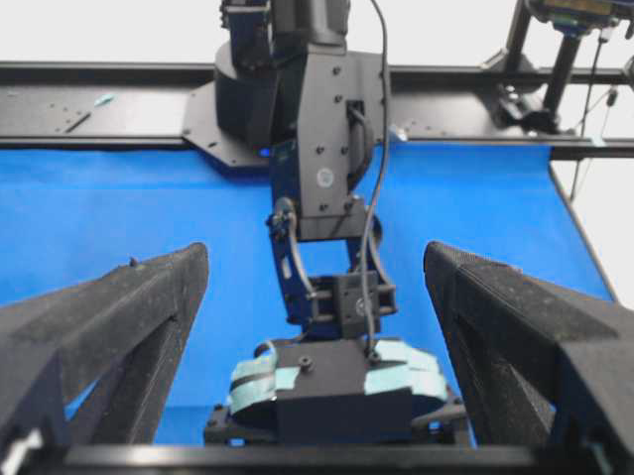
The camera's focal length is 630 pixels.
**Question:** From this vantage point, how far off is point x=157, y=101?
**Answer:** Approximately 78.5 cm

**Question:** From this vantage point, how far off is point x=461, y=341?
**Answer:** Approximately 13.9 cm

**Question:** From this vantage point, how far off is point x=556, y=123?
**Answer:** Approximately 78.2 cm

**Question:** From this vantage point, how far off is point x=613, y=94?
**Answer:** Approximately 83.7 cm

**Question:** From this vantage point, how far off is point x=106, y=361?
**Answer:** Approximately 10.8 cm

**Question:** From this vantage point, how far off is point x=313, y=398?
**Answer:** Approximately 27.4 cm

